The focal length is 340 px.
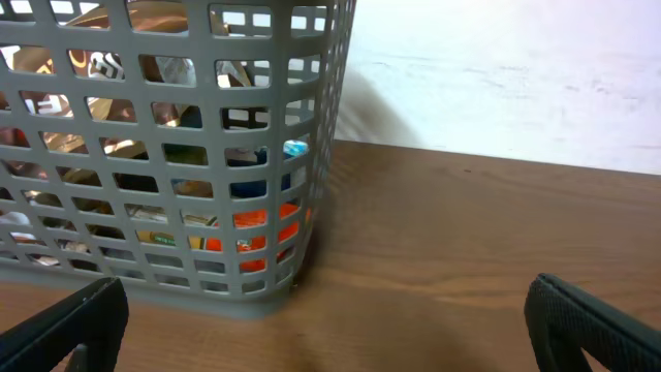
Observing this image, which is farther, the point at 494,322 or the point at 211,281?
the point at 494,322

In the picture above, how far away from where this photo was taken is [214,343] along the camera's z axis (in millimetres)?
269

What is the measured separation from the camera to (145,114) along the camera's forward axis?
17.0 centimetres

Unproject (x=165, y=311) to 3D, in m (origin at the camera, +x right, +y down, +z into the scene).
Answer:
(-0.040, 0.031, 0.082)

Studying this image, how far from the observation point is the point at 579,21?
47.6 cm

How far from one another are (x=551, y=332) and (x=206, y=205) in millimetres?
180

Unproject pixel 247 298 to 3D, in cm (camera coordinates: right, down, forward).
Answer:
(-6.3, 8.9, 26.4)

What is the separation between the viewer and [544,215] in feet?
1.47

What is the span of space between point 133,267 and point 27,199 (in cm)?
8.3

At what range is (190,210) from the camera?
0.686 feet

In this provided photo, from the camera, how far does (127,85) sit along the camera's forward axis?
162 mm

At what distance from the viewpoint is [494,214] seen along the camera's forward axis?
1.459 feet

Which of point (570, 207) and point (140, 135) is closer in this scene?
point (140, 135)

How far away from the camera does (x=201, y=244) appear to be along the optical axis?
0.24m

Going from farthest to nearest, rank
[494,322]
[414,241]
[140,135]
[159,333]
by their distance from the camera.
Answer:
1. [414,241]
2. [494,322]
3. [140,135]
4. [159,333]

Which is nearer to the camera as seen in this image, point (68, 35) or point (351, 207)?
point (68, 35)

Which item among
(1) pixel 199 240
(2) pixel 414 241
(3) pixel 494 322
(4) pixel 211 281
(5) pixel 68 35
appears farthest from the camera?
(2) pixel 414 241

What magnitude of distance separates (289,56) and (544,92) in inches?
20.97

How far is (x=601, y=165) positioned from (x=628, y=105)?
0.11m

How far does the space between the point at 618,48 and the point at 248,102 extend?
23.00 inches

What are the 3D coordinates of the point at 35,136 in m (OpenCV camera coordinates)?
(-0.164, -0.027, 0.187)

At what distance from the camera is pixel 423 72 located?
555 millimetres

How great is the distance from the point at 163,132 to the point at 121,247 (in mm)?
118
